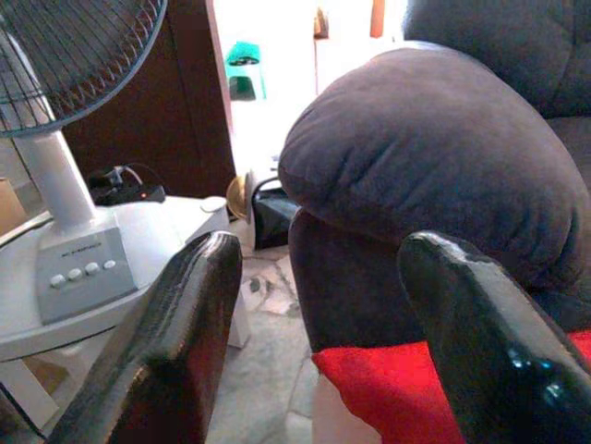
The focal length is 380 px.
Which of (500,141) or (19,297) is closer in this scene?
(500,141)

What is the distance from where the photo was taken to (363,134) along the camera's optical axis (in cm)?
27.8

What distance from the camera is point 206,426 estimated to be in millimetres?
73

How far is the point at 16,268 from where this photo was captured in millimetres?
471

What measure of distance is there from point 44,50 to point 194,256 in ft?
1.100

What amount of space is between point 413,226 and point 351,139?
0.079 m

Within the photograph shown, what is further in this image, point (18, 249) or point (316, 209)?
point (18, 249)

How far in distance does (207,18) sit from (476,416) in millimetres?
1096

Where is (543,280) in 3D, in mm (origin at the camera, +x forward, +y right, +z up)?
(280, 184, -44)

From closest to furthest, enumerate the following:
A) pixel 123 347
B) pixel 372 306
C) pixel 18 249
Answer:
pixel 123 347 < pixel 372 306 < pixel 18 249

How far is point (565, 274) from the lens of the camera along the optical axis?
0.277 meters

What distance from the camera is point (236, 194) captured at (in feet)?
3.664

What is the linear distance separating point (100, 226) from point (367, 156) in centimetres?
39.8

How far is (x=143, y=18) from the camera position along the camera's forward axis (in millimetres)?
343

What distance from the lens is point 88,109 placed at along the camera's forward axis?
35.0cm

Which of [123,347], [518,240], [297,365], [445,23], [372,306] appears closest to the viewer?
[123,347]

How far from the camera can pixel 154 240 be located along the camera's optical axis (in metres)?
0.494

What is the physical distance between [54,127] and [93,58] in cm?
7.3

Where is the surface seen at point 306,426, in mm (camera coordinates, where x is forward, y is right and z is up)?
(675, 13, -370)

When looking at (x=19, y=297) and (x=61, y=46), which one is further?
(x=19, y=297)

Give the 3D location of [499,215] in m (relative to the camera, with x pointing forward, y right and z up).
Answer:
(0.261, 0.140, 0.004)

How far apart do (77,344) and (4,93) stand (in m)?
0.262

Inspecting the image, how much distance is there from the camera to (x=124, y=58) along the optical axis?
1.137ft
